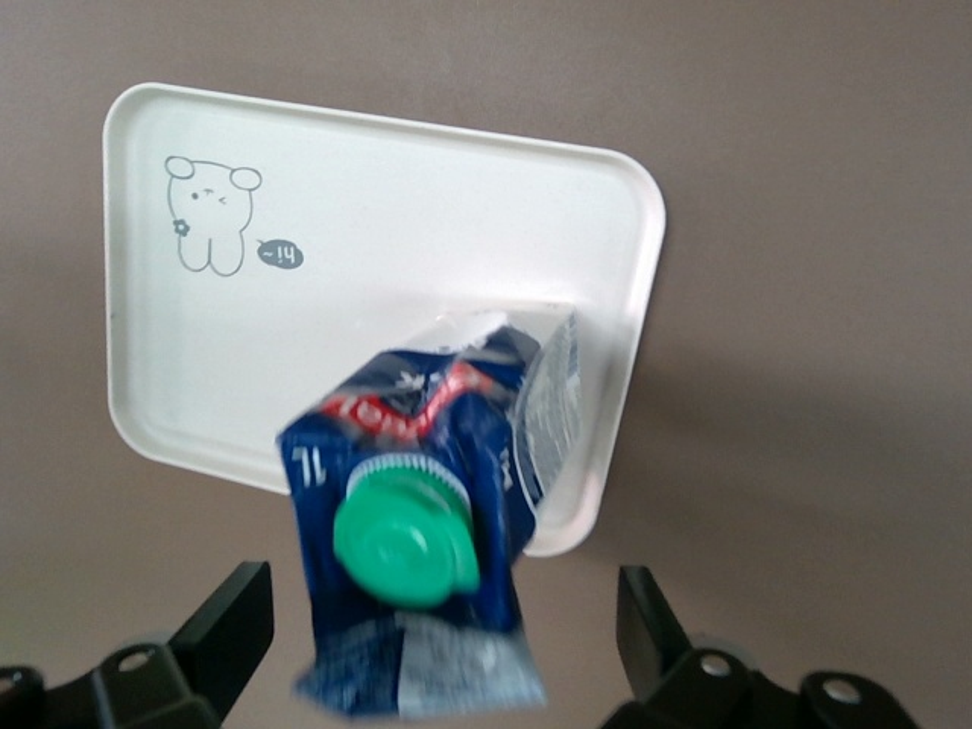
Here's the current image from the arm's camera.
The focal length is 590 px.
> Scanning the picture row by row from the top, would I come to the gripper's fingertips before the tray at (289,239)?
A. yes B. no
B.
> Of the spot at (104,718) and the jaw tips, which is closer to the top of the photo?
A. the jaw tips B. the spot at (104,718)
A.
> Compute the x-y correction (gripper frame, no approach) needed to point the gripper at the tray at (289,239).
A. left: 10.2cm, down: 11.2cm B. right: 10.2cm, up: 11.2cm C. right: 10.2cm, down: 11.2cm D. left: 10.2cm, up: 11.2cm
D.
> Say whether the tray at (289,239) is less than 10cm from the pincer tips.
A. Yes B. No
B.
